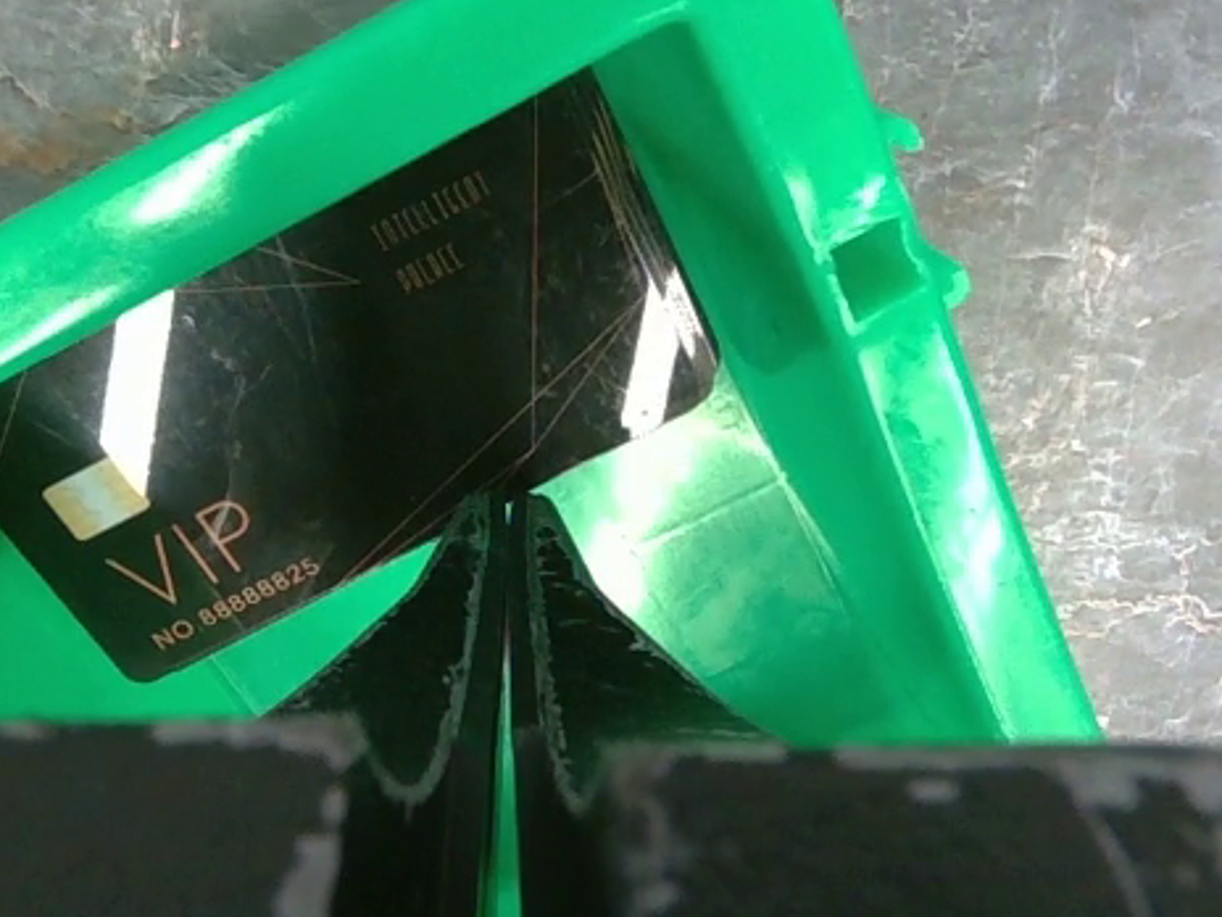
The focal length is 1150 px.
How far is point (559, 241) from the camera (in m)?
0.136
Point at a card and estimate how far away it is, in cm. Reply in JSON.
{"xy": [454, 335], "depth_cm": 13.8}
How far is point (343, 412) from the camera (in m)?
0.140
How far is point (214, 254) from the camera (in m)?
0.084
